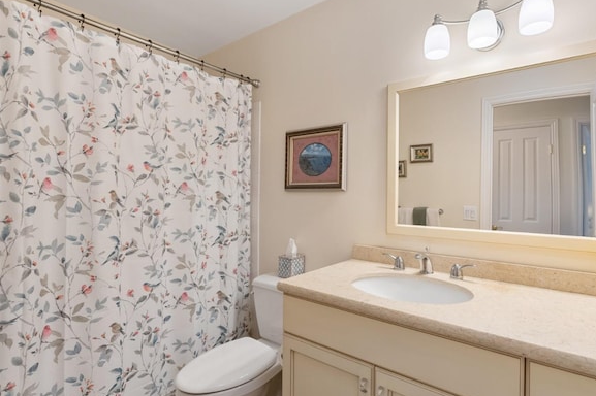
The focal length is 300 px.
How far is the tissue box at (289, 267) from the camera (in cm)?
176.9
